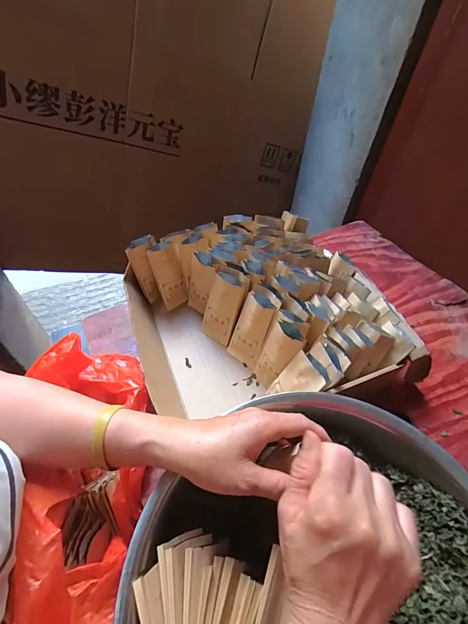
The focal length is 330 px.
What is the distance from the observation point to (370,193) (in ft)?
2.720

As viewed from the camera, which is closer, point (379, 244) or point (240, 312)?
point (240, 312)

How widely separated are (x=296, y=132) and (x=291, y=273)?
785 millimetres

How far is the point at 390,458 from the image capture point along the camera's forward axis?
0.366 meters

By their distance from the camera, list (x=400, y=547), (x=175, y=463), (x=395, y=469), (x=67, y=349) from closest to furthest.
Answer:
(x=400, y=547)
(x=175, y=463)
(x=395, y=469)
(x=67, y=349)

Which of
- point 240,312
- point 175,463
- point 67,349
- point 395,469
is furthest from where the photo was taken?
point 240,312

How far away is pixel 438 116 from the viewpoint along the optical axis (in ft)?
2.122

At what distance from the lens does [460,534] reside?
30.3 cm

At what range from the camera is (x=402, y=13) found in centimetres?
60.4

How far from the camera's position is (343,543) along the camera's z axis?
200 millimetres

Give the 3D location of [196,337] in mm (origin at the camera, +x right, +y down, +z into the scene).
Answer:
(-60, 41, 519)

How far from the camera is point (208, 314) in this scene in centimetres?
50.6

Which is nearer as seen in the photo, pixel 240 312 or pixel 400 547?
pixel 400 547

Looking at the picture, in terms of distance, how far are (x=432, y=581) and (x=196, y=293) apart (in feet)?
1.400

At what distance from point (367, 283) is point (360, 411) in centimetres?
21.5

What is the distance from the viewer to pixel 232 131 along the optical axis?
951 millimetres

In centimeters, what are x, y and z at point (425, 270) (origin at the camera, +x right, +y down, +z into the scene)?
(37.4, -8.0, 63.9)

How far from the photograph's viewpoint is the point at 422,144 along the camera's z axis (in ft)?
2.299

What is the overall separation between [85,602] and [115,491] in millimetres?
107

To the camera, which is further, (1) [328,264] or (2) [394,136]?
(2) [394,136]

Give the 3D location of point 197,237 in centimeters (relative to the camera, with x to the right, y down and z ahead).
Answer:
(-5.8, -11.7, 51.7)

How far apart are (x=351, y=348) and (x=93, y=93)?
29.66 inches

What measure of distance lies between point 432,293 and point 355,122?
1.455 ft
